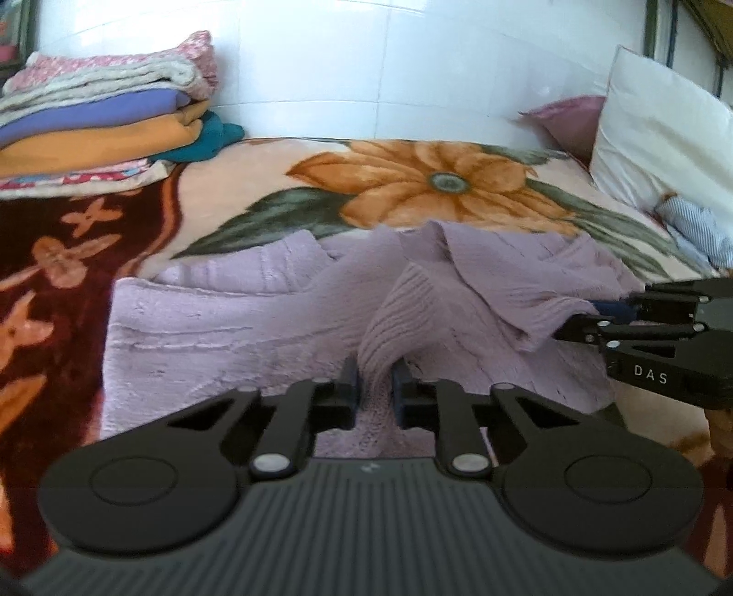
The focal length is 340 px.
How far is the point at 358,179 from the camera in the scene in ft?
1.744

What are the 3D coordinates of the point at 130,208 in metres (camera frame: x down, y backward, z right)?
(-0.106, -0.389, -0.344)

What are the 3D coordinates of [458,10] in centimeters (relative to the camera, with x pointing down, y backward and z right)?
(-68.2, -63.0, 21.8)

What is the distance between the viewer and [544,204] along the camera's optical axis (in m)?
0.566

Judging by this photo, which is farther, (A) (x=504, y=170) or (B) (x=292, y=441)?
(A) (x=504, y=170)

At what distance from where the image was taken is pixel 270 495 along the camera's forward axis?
0.050 metres

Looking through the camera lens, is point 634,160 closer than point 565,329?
No

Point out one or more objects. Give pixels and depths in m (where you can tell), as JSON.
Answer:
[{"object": "floral blanket", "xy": [412, 183], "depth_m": 0.543}, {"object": "lilac sweater", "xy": [238, 330]}]

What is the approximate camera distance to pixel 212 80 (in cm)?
54.8

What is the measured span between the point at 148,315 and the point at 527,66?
1056 mm

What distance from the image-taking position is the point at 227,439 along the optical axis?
66mm

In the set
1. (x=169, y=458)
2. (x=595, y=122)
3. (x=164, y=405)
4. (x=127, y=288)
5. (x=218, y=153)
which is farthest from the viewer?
(x=595, y=122)

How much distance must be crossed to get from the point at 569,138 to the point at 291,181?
779mm

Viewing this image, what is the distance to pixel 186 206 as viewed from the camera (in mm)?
411

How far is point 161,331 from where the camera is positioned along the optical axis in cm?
19.9

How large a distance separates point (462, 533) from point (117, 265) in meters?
0.362

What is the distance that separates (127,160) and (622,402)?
66.4cm

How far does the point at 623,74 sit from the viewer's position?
50.2 centimetres
